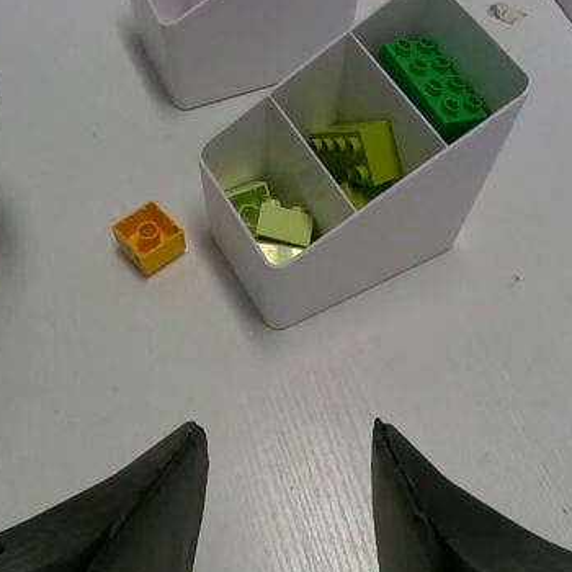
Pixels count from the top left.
Dragging the mouse pointer from the dark green lego at (425, 75) to the orange lego at (149, 236) in this image, which way would it move, left or right?
left
In Hebrew reading order, which of the dark green lego at (425, 75) or the orange lego at (149, 236) would be read first?
the dark green lego
With the gripper at the image centre, which of its sides is more likely to bump the white tray at (411, 223), left or right?
right
Tapping the white tray at (411, 223) on its left edge sends it which way, toward the centre or away from the centre of the image?
away from the centre
